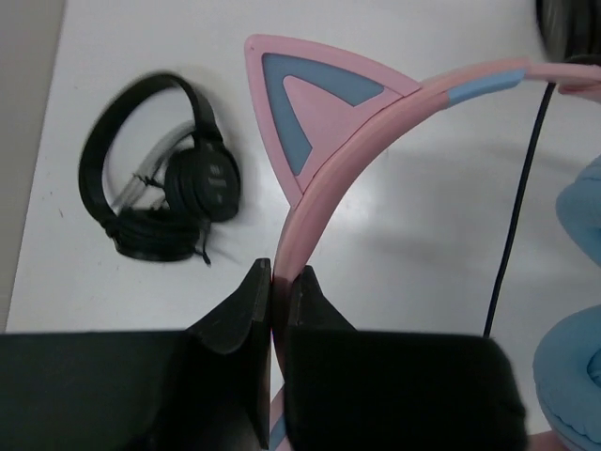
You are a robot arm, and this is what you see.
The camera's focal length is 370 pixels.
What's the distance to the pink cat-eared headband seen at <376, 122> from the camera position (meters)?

0.121 meters

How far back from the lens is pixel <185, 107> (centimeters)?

35.2 centimeters

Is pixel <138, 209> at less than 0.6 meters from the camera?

yep

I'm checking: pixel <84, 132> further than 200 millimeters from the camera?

yep

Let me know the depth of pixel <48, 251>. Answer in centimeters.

40.6 centimeters

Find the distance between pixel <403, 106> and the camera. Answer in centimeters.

11.9 centimeters

